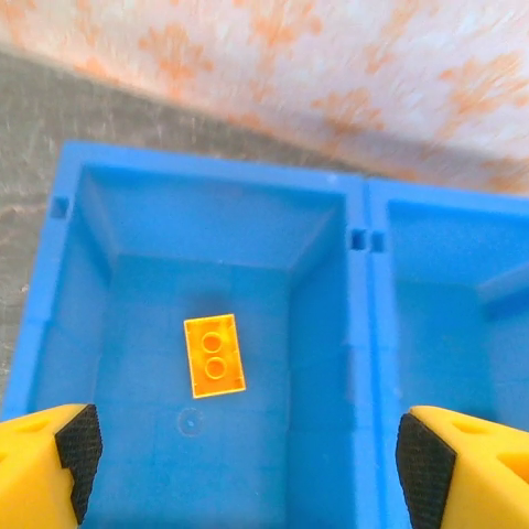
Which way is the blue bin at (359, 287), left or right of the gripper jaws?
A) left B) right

B)

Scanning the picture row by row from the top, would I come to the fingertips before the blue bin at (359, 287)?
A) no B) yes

A)

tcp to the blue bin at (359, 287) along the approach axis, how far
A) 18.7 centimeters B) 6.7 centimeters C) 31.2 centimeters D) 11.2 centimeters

D)

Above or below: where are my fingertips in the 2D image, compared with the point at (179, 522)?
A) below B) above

B)

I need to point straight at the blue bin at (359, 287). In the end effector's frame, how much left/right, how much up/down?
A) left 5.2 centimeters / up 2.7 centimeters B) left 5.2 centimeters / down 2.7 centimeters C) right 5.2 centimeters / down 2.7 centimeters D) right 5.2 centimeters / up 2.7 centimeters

C)

